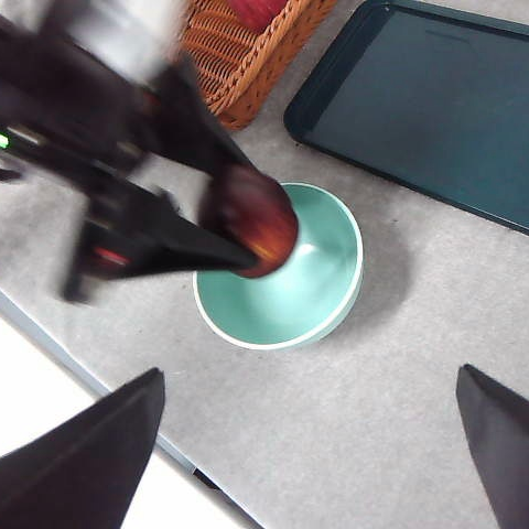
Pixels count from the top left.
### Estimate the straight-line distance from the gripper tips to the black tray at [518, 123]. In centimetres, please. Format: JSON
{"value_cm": 31.8}

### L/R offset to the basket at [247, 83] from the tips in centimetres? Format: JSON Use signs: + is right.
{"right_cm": -5.1}

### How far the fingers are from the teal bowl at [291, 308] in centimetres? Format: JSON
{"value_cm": 24.2}

